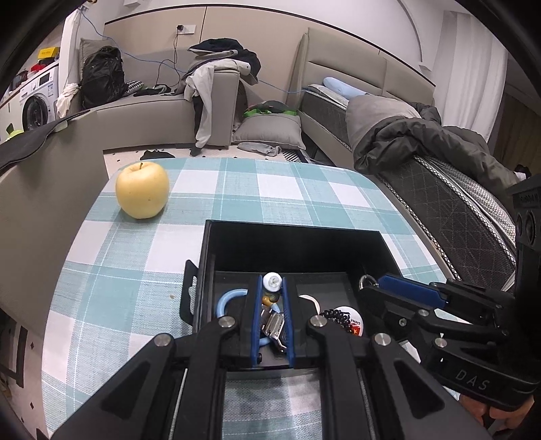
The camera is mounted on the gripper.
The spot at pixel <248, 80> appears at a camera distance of 111.6cm.
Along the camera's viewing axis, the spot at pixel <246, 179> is 35.8cm out.
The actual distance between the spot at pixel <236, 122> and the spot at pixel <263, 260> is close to 147.6cm.
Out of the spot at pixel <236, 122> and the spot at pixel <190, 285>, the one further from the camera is the spot at pixel <236, 122>.
